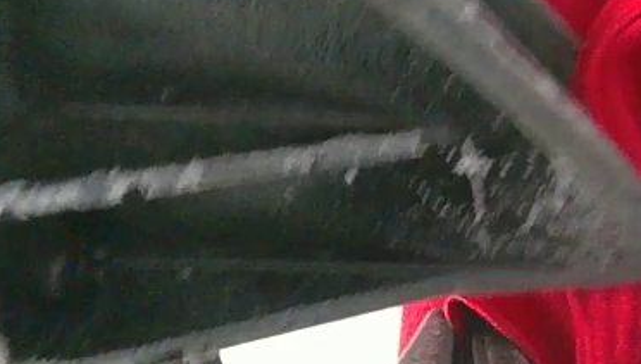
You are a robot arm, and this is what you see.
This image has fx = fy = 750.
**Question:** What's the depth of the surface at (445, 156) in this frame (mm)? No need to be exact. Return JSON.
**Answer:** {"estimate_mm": 81}

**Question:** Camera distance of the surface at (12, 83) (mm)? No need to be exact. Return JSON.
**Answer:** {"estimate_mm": 78}

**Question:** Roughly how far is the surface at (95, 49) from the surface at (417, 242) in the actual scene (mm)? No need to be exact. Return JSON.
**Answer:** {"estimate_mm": 40}

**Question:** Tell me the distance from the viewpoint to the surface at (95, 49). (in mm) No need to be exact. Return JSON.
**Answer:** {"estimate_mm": 77}

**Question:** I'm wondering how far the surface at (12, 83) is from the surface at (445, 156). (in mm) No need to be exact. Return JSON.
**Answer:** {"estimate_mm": 42}

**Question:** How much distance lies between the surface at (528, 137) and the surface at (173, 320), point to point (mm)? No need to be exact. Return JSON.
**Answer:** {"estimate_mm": 45}

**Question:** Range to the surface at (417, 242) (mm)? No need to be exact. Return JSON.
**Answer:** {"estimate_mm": 89}

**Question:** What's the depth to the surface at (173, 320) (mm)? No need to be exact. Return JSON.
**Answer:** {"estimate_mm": 88}

